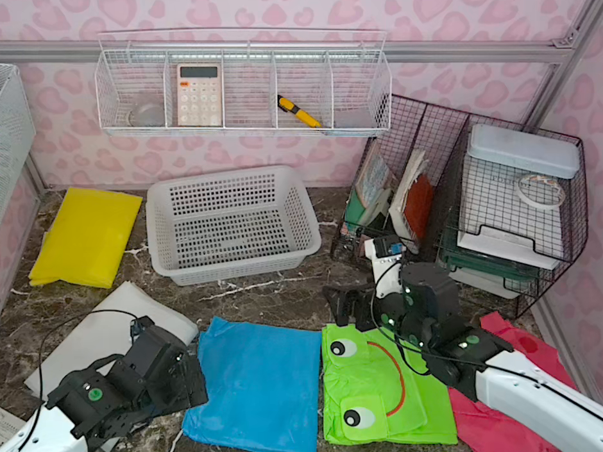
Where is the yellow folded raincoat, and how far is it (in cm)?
(86, 243), 111.8 cm
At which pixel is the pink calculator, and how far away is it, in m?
(199, 86), 0.953 m
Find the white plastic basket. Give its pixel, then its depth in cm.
(213, 226), 114.7 cm
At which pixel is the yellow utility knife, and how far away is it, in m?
(285, 104), 0.997 m
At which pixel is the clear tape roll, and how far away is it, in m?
(144, 114), 0.940 m
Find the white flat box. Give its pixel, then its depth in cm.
(512, 218), 89.0 cm
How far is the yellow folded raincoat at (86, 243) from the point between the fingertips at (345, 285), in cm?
61.5
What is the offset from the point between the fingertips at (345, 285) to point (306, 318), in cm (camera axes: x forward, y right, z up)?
15.8, -4.8, -8.9
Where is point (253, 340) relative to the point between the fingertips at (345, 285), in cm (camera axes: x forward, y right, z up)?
8.9, -15.8, -11.7
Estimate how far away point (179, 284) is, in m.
1.034
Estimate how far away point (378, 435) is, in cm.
82.1
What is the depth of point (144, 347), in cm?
59.9
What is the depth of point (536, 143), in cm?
98.3
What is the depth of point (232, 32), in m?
0.966
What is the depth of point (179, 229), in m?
1.146
